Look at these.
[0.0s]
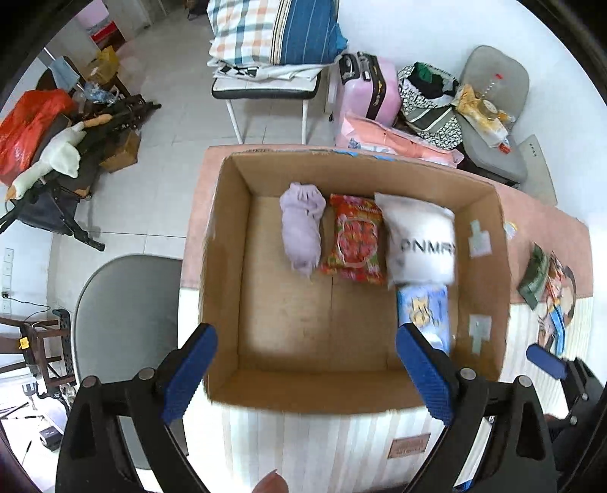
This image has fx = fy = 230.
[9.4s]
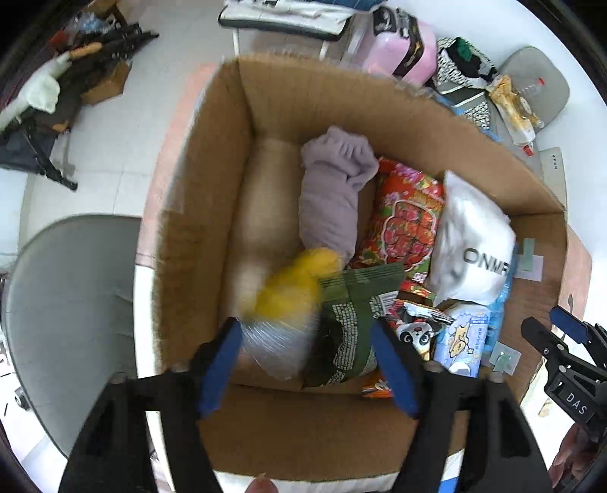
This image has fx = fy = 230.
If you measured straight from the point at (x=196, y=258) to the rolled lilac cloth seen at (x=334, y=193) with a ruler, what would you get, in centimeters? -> 10.3 centimetres.
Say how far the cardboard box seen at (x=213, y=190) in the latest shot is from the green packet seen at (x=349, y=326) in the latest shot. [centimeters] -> 12.5 centimetres.
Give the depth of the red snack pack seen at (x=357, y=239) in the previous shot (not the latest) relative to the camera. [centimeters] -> 28.2 centimetres.
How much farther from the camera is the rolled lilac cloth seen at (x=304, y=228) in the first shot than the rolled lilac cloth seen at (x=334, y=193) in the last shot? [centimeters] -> 11.3 centimetres.
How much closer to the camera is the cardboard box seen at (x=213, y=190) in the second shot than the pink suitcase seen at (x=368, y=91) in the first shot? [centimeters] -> 53.3 centimetres.
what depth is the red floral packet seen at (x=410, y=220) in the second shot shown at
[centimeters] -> 18.1 centimetres.
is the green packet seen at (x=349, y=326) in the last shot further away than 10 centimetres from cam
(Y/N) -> Y.
